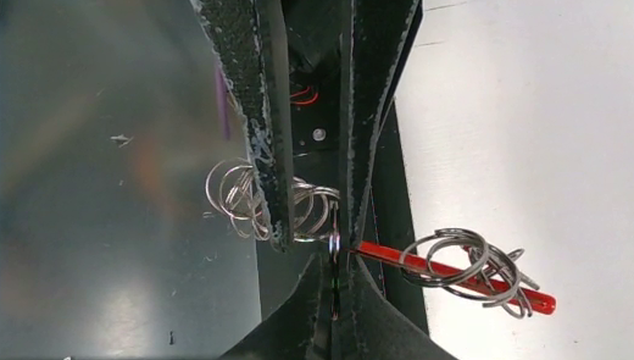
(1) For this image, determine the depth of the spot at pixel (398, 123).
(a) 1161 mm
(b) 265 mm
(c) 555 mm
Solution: (c)
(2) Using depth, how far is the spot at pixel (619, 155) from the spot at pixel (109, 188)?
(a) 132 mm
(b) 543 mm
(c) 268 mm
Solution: (b)
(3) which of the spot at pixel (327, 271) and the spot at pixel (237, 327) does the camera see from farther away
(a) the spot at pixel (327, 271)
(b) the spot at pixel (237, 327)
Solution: (b)
